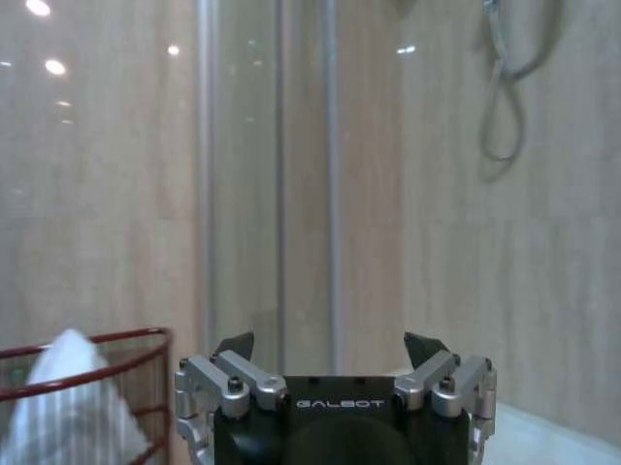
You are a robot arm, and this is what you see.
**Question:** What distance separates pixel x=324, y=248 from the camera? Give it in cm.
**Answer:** 106.4 centimetres.

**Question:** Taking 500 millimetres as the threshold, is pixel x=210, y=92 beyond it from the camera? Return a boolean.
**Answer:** True

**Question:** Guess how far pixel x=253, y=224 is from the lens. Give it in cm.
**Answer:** It's roughly 91.7 centimetres from the lens.

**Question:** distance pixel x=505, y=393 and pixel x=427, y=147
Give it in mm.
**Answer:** 724 millimetres or so.

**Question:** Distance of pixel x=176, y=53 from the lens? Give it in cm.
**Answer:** Its depth is about 81.5 centimetres.

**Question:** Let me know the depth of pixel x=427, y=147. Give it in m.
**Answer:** Depth: 1.286 metres.

